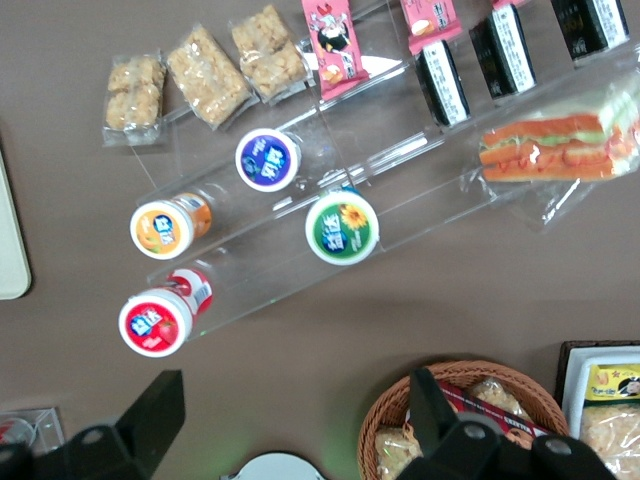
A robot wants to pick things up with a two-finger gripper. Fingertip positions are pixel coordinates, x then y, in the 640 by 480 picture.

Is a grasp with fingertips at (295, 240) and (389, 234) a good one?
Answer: Yes

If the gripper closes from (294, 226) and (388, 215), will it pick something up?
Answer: Yes

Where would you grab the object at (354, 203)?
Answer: [[295, 225], [387, 218]]

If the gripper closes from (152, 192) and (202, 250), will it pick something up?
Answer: Yes

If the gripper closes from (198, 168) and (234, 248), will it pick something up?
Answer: No

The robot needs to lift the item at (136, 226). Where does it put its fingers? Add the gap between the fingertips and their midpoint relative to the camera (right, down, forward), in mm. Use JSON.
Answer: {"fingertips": [[154, 190], [190, 258]], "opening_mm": 76, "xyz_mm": [-152, -15, 386]}

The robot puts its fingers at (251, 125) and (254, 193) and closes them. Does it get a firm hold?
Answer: Yes

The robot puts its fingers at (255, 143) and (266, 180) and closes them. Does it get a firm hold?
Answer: No

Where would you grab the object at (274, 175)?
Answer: [[266, 119], [277, 198]]

